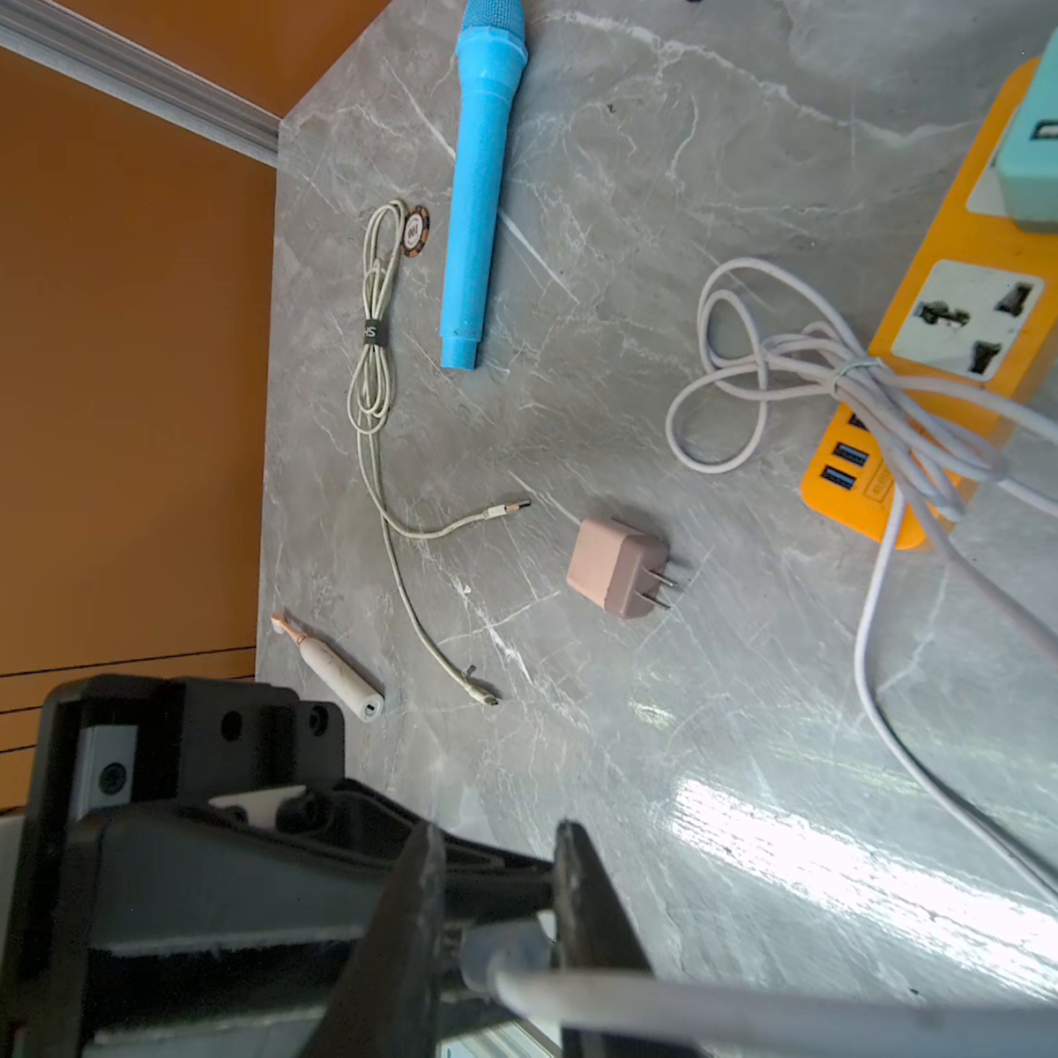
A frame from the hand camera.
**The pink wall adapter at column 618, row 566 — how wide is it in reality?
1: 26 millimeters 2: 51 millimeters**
2

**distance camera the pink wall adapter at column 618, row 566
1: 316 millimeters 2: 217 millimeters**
1

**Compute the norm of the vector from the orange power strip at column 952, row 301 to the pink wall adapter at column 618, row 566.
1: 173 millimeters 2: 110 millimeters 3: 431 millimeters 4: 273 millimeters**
1

